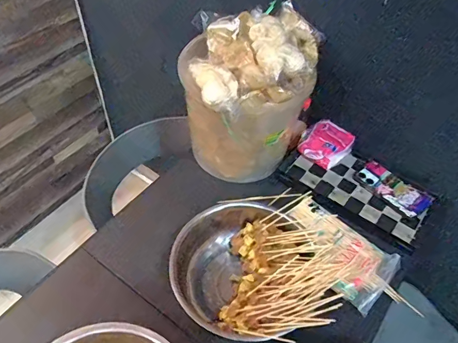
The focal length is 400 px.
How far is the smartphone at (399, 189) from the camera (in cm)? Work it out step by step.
Opposite edges: (360, 169), (427, 211)
Real span across the view ≈ 18.5 cm
Span in the image = √((427 − 360)² + (211 − 169)²) = 79 px
Distance = focal length × real span / span in the image = 400 × 18.5 / 79 = 93.7 cm
